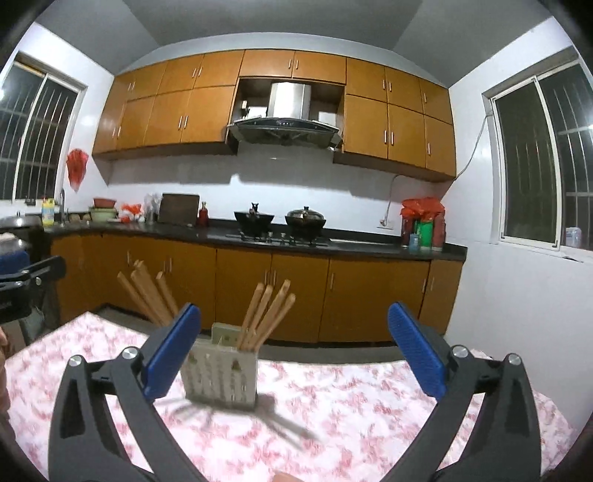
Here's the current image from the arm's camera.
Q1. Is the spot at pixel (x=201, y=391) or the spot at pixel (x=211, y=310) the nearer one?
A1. The spot at pixel (x=201, y=391)

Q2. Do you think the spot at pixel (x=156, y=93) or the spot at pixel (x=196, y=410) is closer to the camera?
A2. The spot at pixel (x=196, y=410)

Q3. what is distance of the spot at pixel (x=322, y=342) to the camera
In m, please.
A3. 1.57 m

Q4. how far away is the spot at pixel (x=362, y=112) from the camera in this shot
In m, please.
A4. 1.58 m

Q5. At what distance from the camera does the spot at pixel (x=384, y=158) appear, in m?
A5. 1.64 m

